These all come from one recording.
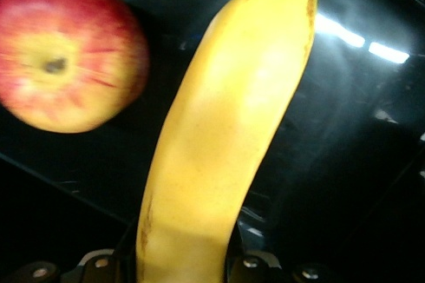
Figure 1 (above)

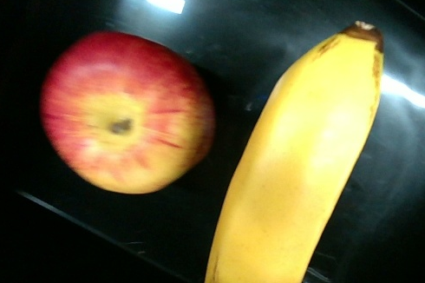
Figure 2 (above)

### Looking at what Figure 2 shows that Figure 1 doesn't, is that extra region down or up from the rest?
up

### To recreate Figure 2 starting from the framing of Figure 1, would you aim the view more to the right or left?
left

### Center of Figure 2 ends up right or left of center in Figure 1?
left

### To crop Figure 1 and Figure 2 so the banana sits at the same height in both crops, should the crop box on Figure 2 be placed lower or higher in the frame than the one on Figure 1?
lower

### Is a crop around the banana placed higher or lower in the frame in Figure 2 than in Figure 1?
lower

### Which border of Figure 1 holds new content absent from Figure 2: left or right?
right

